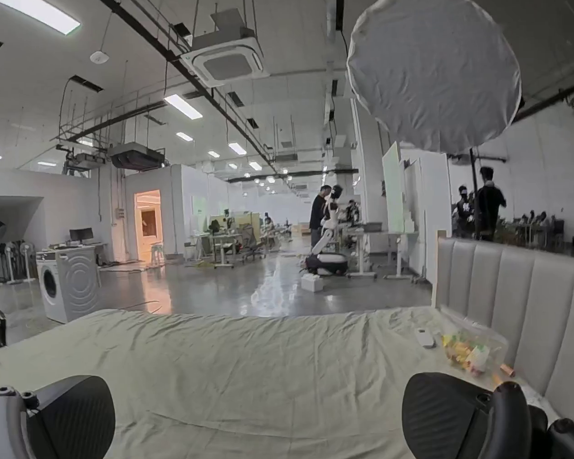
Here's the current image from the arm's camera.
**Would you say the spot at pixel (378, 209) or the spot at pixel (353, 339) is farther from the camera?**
The spot at pixel (378, 209) sits farther back.

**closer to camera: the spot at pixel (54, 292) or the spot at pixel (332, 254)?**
The spot at pixel (54, 292), by the look of it.

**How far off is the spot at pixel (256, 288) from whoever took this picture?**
3.73 m or so.

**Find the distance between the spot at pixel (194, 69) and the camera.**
Around 3.09 m.

